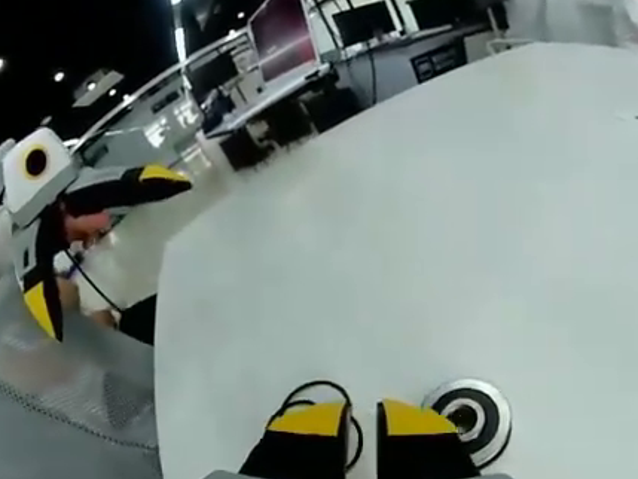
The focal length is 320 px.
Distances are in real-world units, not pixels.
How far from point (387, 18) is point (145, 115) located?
3.862 meters

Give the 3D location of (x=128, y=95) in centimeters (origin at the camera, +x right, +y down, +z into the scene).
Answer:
(-305.7, -221.7, 389.8)

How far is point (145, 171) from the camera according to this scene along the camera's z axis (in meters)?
0.236

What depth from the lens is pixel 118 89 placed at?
375.7 cm

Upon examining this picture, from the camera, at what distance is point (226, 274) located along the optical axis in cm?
32.5

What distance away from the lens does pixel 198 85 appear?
119.18 inches

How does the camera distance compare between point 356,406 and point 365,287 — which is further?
point 365,287

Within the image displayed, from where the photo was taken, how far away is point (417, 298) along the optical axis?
19.0 centimetres

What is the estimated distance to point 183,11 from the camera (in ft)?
9.953

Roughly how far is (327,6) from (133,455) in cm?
510.5

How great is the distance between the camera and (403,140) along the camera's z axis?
15.64 inches

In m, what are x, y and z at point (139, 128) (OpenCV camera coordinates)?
(-2.897, -1.730, 4.173)

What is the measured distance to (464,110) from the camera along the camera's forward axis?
0.402 m

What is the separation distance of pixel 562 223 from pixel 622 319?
88 mm

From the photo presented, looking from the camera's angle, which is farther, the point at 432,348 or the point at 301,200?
the point at 301,200

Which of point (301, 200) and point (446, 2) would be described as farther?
point (446, 2)

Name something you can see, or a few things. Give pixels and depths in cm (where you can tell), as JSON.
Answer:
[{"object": "rings", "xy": [320, 394]}, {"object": "wheel", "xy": [470, 415], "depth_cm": 10.3}]

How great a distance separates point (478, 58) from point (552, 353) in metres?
2.301
